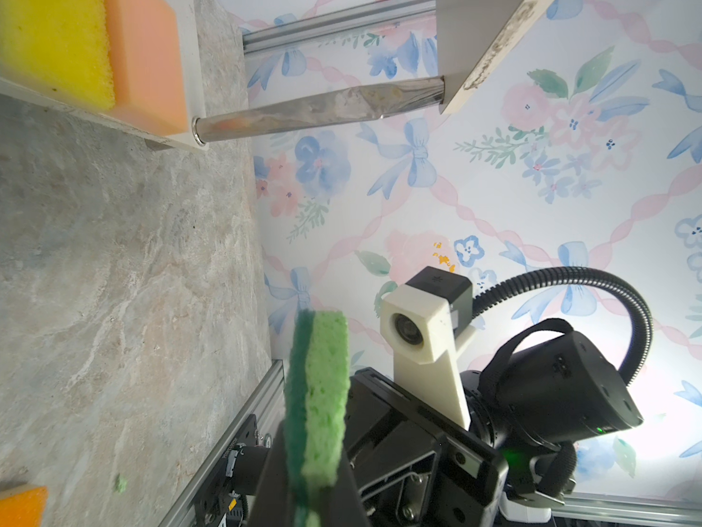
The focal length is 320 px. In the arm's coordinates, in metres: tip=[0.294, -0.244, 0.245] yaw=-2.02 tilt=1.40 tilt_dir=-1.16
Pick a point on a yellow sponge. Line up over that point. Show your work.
Yellow sponge: at (48, 11)
Spot straight below the gripper: left of the picture
Gap right in the picture: about -0.020 m (as if seen from straight overhead; perspective puts the point's pixel right of the landing spot)
Gap up in the picture: about 0.202 m
Picture right, in the arm's axes = (cos(yaw), sin(yaw)) = (cos(-2.02), sin(-2.02)) = (-0.434, -0.901)
Picture up, in the arm's axes = (-sin(yaw), cos(yaw)) = (0.901, -0.434)
Move = gap right * picture right + gap up * picture up = -0.020 * (-0.434, -0.901) + 0.202 * (0.901, -0.434) = (0.191, -0.070) m
New position = tip + move = (0.294, -0.244) + (0.191, -0.070) = (0.485, -0.314) m
Length of the move = sqrt(0.191^2 + (-0.070)^2) = 0.203 m
Already lined up (within 0.02 m)? 0.203 >= 0.02, so no
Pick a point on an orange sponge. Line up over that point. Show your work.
Orange sponge: at (143, 30)
Spot straight below the gripper: left of the picture
Gap right in the picture: about 0.030 m
Gap up in the picture: about 0.252 m
Picture right, in the arm's axes = (cos(yaw), sin(yaw)) = (cos(-2.02), sin(-2.02)) = (-0.434, -0.901)
Picture up, in the arm's axes = (-sin(yaw), cos(yaw)) = (0.901, -0.434)
Move = gap right * picture right + gap up * picture up = 0.030 * (-0.434, -0.901) + 0.252 * (0.901, -0.434) = (0.214, -0.136) m
New position = tip + move = (0.294, -0.244) + (0.214, -0.136) = (0.508, -0.380) m
Length of the move = sqrt(0.214^2 + (-0.136)^2) = 0.254 m
Already lined up (within 0.02 m)? 0.254 >= 0.02, so no
